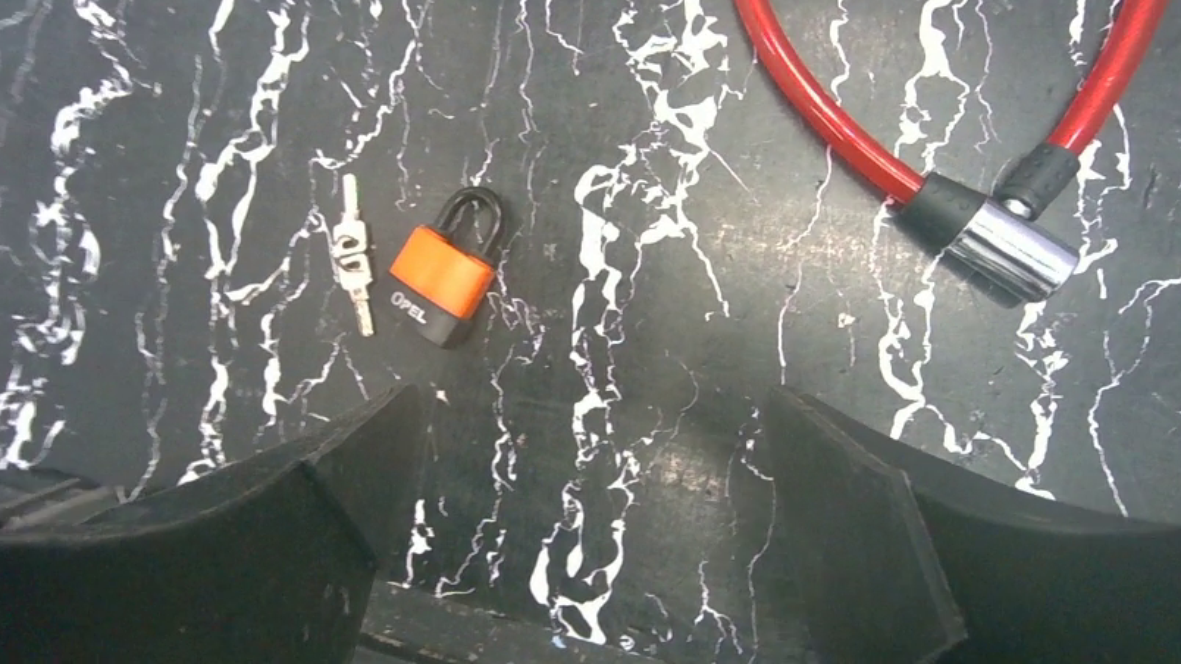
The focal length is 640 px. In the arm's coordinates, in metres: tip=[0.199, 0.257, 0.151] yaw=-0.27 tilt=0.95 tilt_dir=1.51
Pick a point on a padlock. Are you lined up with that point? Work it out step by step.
Padlock: at (441, 275)
Going straight down, the gripper lands at: (676, 374)
Gap right in the picture ~ -0.102 m
Gap up in the picture ~ 0.045 m
Picture right, in the arm's axes = (cos(yaw), sin(yaw)) = (cos(-0.27), sin(-0.27)) = (0.964, -0.267)
Picture up, in the arm's axes = (-sin(yaw), cos(yaw)) = (0.267, 0.964)
Move = gap right * picture right + gap up * picture up = -0.102 * (0.964, -0.267) + 0.045 * (0.267, 0.964) = (-0.086, 0.071) m
Goal = tip + move = (0.199, 0.257) + (-0.086, 0.071) = (0.113, 0.328) m
Distance to move = sqrt((-0.086)**2 + 0.071**2) = 0.112 m
Lined up (within 0.02 m)? 0.112 >= 0.02, so no
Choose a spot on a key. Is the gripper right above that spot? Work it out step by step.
Key: at (350, 244)
Going straight down, the gripper lands at: (676, 374)
Gap right in the picture ~ -0.163 m
Gap up in the picture ~ 0.065 m
Picture right, in the arm's axes = (cos(yaw), sin(yaw)) = (cos(-0.27), sin(-0.27)) = (0.964, -0.267)
Picture up, in the arm's axes = (-sin(yaw), cos(yaw)) = (0.267, 0.964)
Move = gap right * picture right + gap up * picture up = -0.163 * (0.964, -0.267) + 0.065 * (0.267, 0.964) = (-0.140, 0.106) m
Goal = tip + move = (0.199, 0.257) + (-0.140, 0.106) = (0.059, 0.363) m
Distance to move = sqrt((-0.140)**2 + 0.106**2) = 0.176 m
Lined up (within 0.02 m)? 0.176 >= 0.02, so no
